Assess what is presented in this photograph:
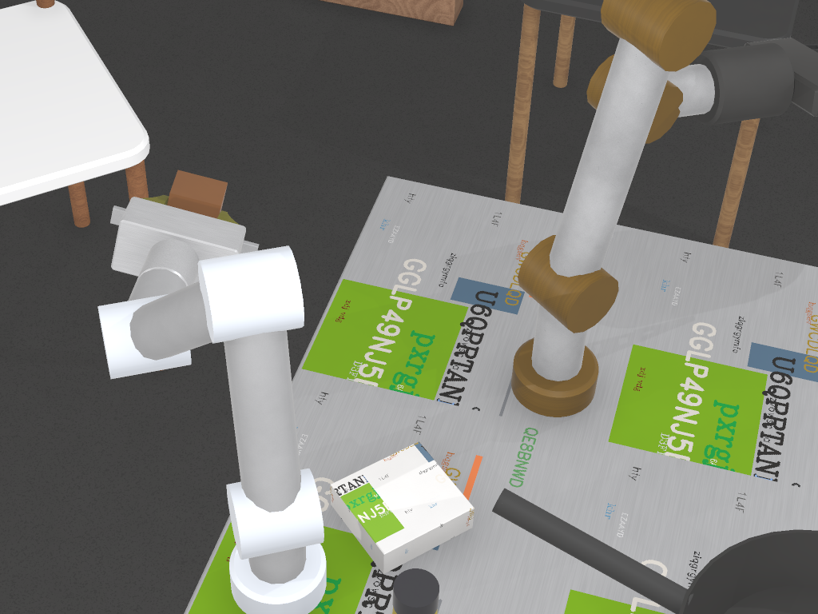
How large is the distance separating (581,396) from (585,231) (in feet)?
0.608

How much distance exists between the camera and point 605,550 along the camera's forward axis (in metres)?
1.216

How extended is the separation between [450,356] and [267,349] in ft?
1.260

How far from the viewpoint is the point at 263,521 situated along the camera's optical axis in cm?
115.2

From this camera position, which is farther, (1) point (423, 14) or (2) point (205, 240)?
(1) point (423, 14)

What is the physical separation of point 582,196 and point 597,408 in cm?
24.3

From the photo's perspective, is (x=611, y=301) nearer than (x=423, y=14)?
Yes

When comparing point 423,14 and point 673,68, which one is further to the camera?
point 423,14

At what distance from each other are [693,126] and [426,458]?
1.772m

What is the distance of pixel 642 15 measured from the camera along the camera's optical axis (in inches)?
44.75

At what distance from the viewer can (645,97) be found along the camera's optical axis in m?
1.180

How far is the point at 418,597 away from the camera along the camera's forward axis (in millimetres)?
975

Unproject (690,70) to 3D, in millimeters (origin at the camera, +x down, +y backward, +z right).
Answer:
(-216, -1389, 258)

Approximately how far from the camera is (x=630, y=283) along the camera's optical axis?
4.974 ft

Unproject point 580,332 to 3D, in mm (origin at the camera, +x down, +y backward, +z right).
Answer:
(22, -1315, 149)

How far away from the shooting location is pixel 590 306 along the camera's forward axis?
129.9 cm

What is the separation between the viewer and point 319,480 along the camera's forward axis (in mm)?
1330
